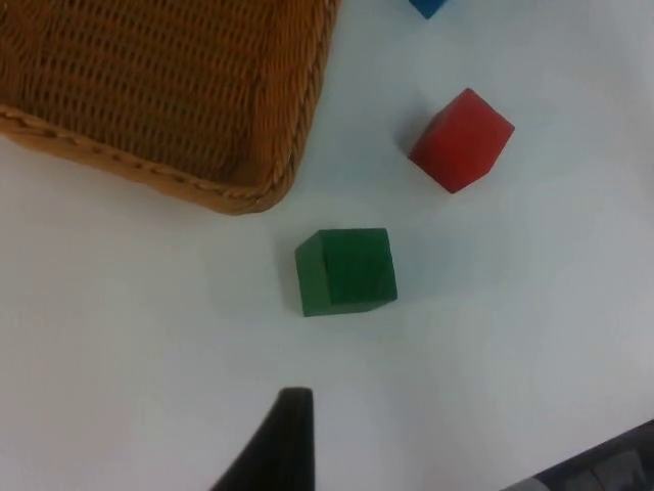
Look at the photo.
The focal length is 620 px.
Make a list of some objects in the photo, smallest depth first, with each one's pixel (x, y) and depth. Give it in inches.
green cube: [340, 271], 15.3 in
brown wicker basket: [211, 103], 16.7 in
red cube: [461, 144], 17.8 in

